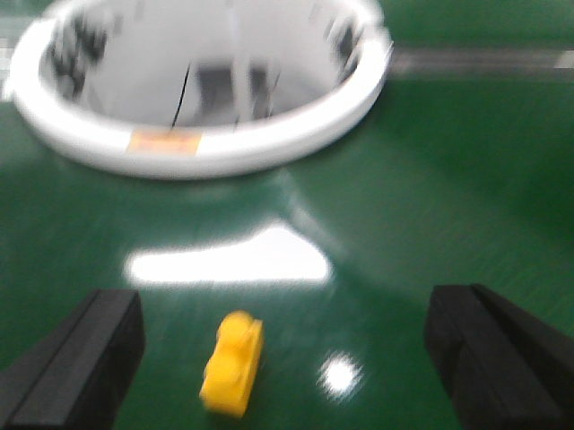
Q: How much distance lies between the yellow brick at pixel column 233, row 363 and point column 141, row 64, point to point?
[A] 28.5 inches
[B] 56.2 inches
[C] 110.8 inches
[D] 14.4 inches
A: A
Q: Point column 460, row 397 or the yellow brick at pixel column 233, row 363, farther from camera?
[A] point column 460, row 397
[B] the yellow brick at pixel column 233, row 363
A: B
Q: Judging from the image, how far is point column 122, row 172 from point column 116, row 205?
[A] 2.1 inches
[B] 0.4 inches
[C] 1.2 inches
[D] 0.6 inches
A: A
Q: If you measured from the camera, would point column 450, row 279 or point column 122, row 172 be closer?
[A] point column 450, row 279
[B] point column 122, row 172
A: A
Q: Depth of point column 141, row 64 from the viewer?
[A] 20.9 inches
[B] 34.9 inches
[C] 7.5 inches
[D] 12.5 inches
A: B
